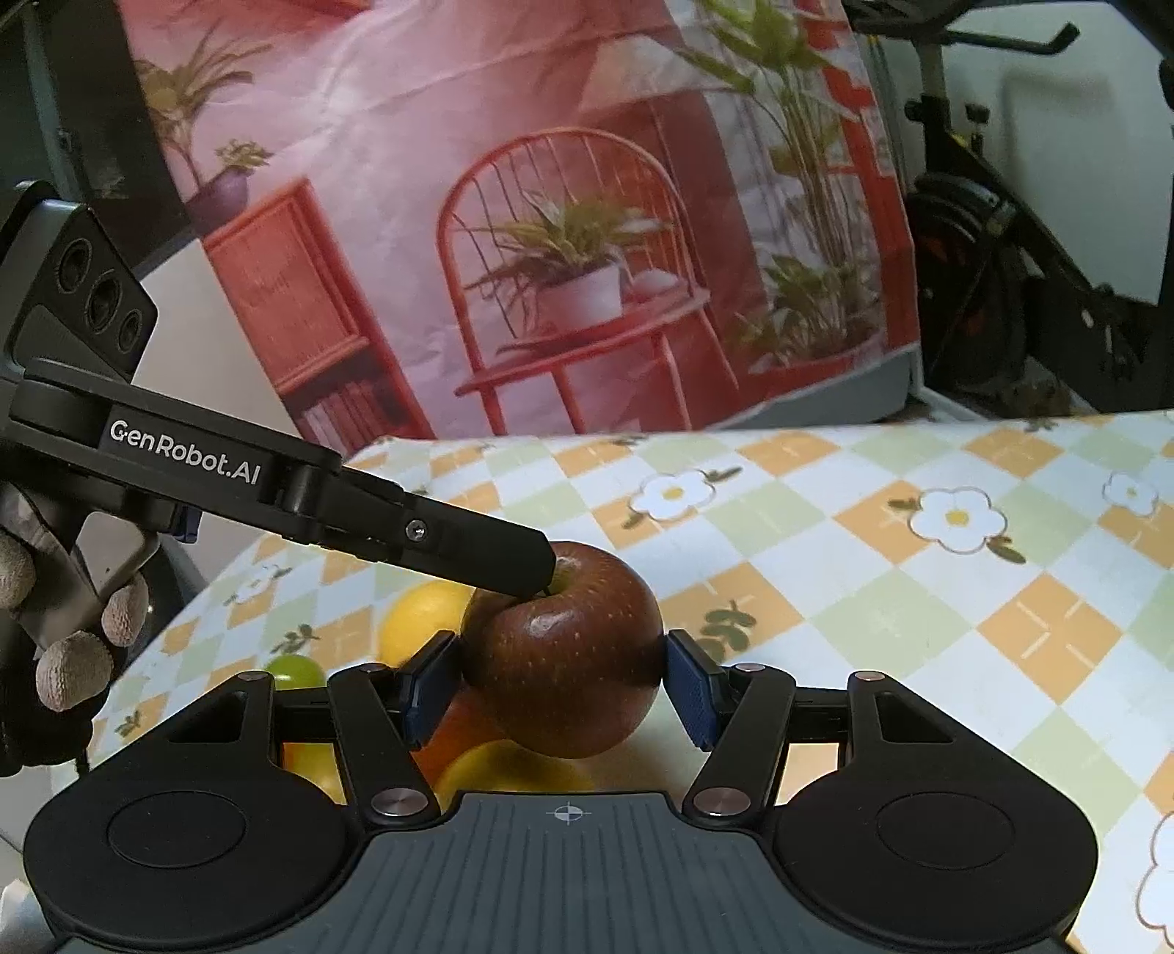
Does the dark red apple at (569, 667) or the yellow lemon at (495, 766) sit farther from the camera? -> The yellow lemon.
Please work out how wide the dark red apple at (569, 667) is. Use metres. -> 0.050 metres.
